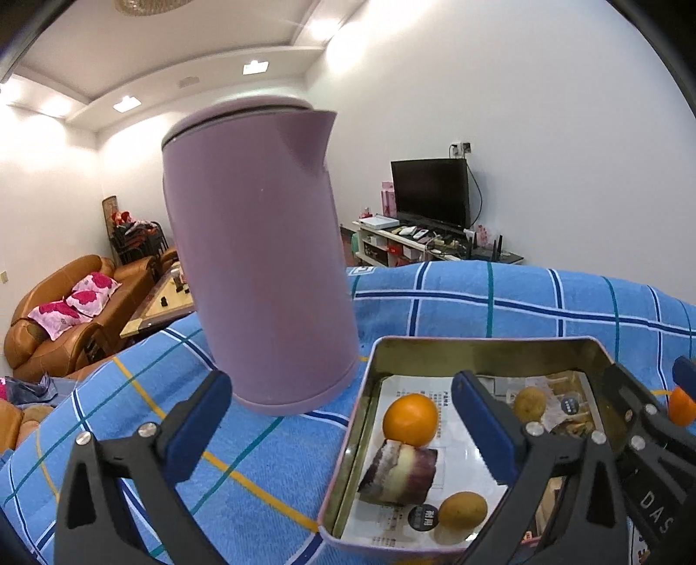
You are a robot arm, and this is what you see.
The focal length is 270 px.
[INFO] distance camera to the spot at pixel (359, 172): 2.795 m
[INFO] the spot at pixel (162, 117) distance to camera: 2.693 m
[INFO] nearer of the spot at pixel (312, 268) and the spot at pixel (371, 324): The spot at pixel (312, 268)
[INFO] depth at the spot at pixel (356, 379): 0.228 m
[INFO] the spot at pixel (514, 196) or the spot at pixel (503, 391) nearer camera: The spot at pixel (503, 391)
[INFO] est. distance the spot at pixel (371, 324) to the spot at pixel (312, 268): 0.132 m
